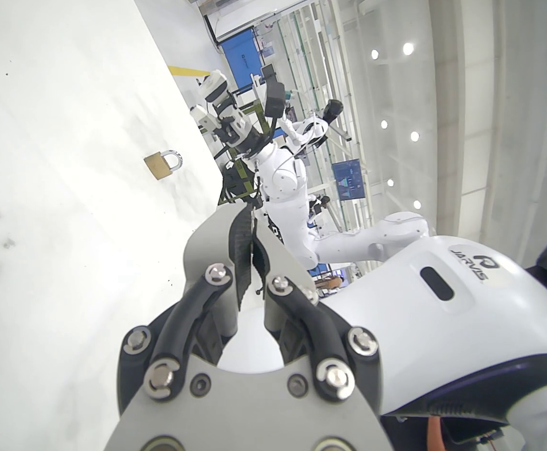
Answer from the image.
Prompt: Depth reading at the spot at (x=452, y=92)?
Response: 3.361 meters

Prompt: Tell me how far into the scene the spot at (x=389, y=55) sits, measured from the camera.
Response: 4.120 meters

Prompt: Who's farther from the camera here, the spot at (x=179, y=311) or the spot at (x=179, y=420)?
Response: the spot at (x=179, y=311)

